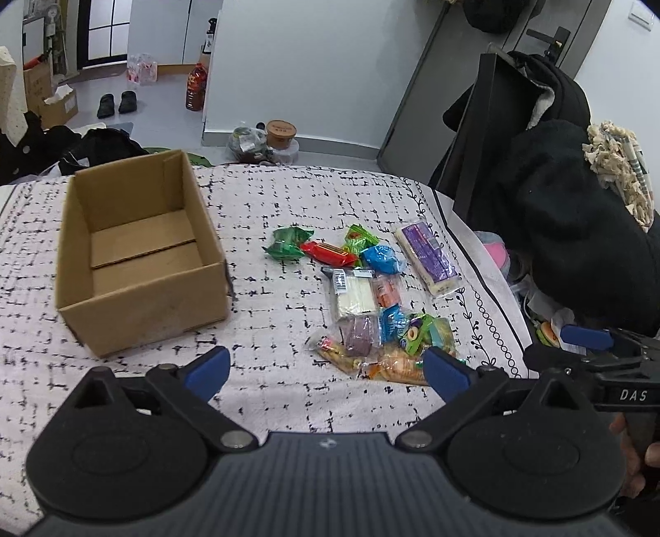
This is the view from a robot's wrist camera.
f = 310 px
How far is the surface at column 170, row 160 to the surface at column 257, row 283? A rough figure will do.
Straight line: 190mm.
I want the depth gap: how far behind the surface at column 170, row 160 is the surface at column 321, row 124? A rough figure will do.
That's about 1054mm.
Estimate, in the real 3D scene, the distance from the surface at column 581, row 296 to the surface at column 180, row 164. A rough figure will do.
About 615mm, straight-line.
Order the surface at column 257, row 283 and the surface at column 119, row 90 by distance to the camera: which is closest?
Should be the surface at column 257, row 283.
